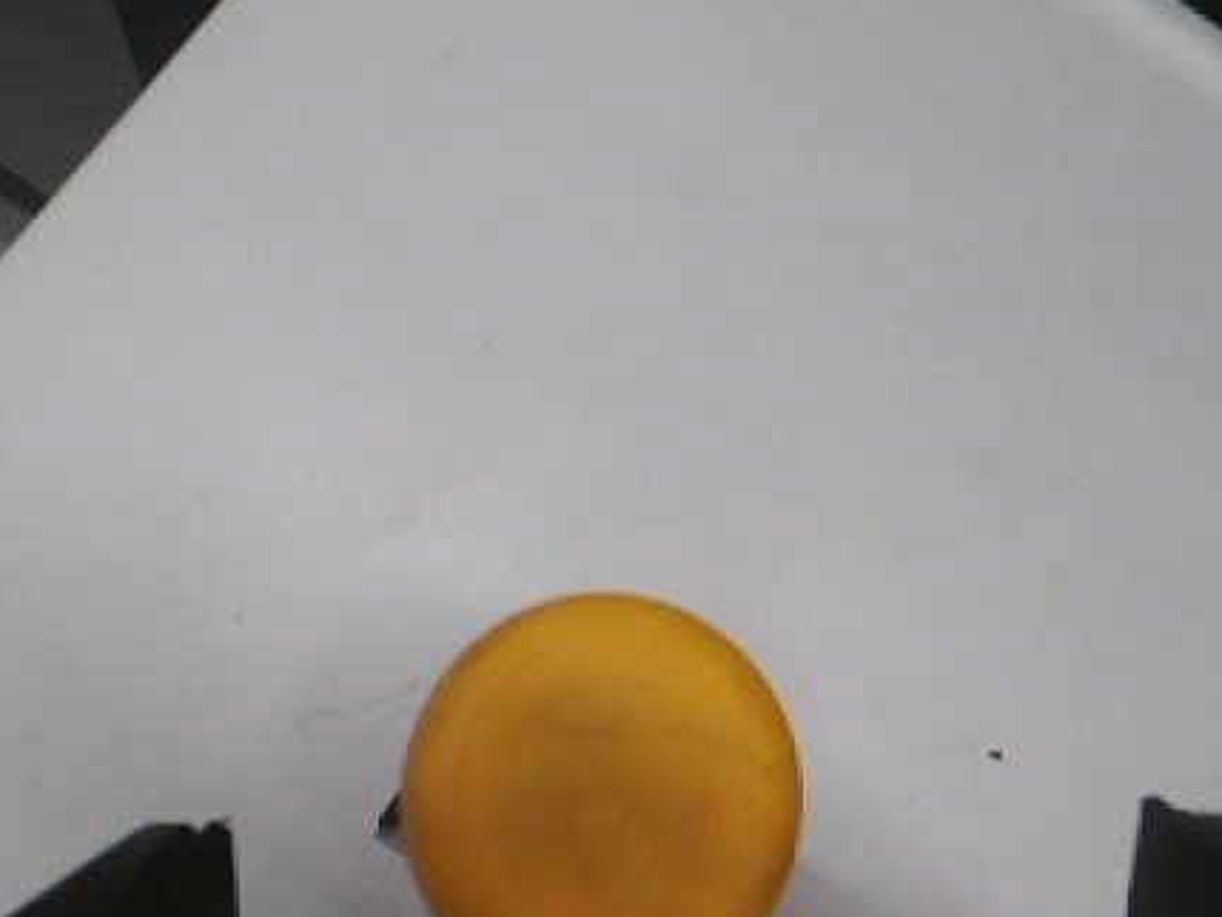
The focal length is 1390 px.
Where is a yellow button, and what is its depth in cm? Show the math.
Position in the image: (602, 781)
Edge pixels: (403, 800), (801, 800)
Size in the image = 801 - 403 = 398 px
Actual size ≈ 3.8 cm
Distance = focal length · actual size / size in the image = 1390 · 3.8 / 398 = 13.3 cm
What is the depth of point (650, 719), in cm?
13.4
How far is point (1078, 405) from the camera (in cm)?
23.4
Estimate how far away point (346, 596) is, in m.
0.21
